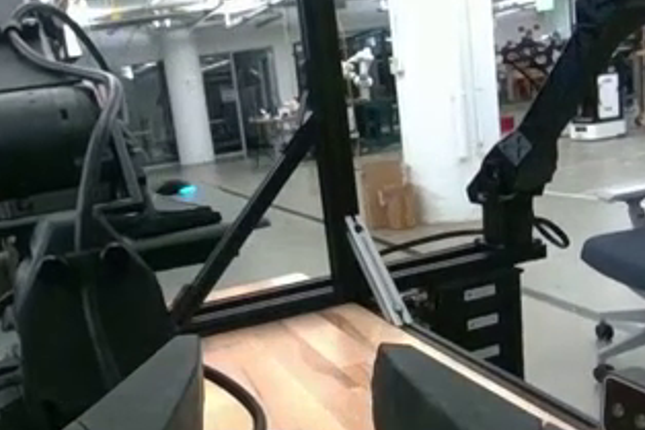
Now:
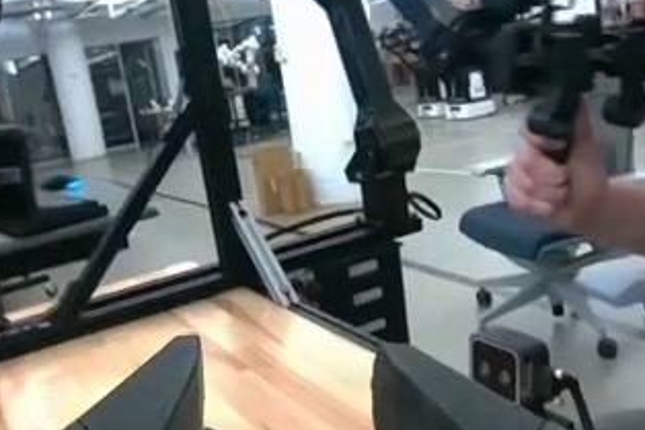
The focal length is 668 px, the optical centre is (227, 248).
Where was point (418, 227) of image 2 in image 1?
[541, 253]
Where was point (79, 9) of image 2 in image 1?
[196, 18]
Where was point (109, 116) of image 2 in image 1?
[219, 123]
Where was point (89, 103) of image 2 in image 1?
[200, 110]
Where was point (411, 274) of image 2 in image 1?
[530, 302]
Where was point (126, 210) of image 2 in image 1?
[242, 220]
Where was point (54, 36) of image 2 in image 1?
[171, 43]
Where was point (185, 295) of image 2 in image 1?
[296, 306]
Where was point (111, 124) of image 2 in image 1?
[221, 131]
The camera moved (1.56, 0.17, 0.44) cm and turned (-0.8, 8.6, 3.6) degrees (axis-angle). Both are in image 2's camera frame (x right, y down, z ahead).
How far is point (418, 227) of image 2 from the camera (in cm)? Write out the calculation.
Same point in image 1: (541, 253)
Lens distortion: small
With the camera's turn undone = (541, 253) rotated by (0.8, -8.6, -3.6) degrees = (425, 228)
Disparity in x = 425 - 418 = 7 px, too small to triangulate
Depth ≈ 95.7 cm
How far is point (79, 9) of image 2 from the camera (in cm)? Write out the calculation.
Same point in image 1: (196, 18)
Lens distortion: small
With the camera's turn undone = (196, 18) rotated by (0.8, -8.6, -3.6) degrees = (78, 8)
Disparity in x = 78 - 79 = -1 px, too small to triangulate
Depth ≈ 465.3 cm
